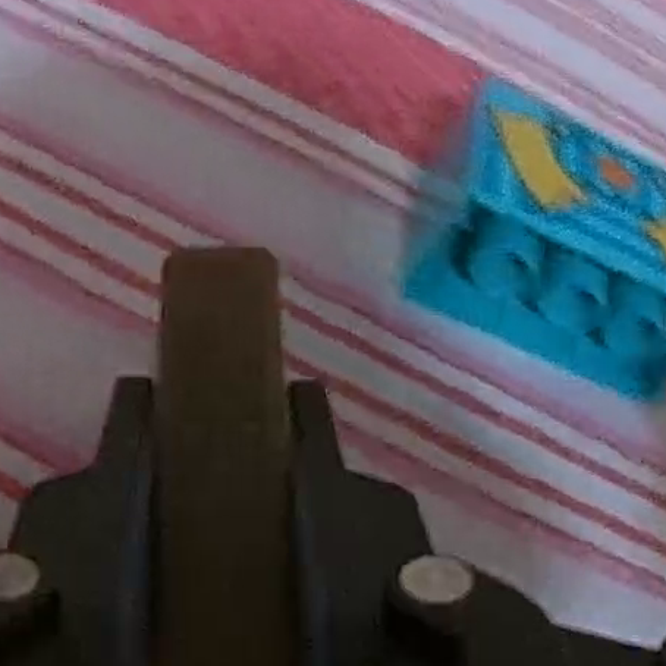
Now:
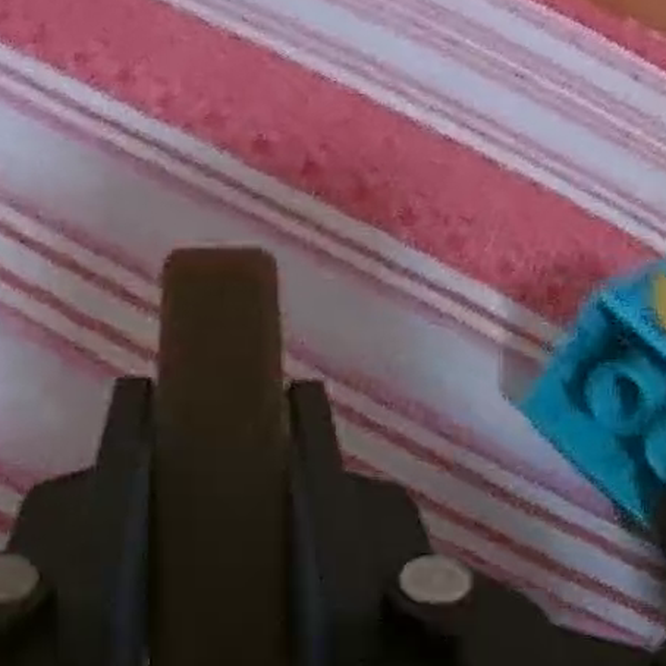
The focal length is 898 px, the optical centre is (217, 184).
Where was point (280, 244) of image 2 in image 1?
[202, 120]
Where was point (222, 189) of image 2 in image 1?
[139, 63]
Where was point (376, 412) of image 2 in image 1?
[304, 299]
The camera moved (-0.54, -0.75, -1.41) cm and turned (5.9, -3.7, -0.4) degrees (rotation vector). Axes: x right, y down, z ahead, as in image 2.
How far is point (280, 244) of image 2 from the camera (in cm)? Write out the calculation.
Same point in image 1: (202, 120)
Lens distortion: small
Corrected for the turn = (202, 120) rotated by (-5.9, 3.7, 0.4) degrees = (260, 213)
Parallax in y = 213 - 244 = -31 px
Pixels from centre = 213 - 184 = 29 px
Depth = (focal length * move down - pixels from centre * move ahead) / parallax = (898 * (-0.75) - 29 * (-1.41)) / (-31) = (-673.5 - (-40.89)) / (-31) = -632.61 / (-31) = 20.4 cm
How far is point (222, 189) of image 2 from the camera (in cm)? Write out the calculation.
Same point in image 1: (139, 63)
Lens distortion: small
Corrected for the turn = (139, 63) rotated by (-5.9, 3.7, 0.4) degrees = (198, 156)
Parallax in y = 156 - 189 = -33 px
Pixels from centre = 156 - 184 = -28 px
Depth = (focal length * move down - pixels from centre * move ahead) / parallax = (898 * (-0.75) - (-28) * (-1.41)) / (-33) = (-673.5 - 39.48) / (-33) = -712.98 / (-33) = 21.6 cm
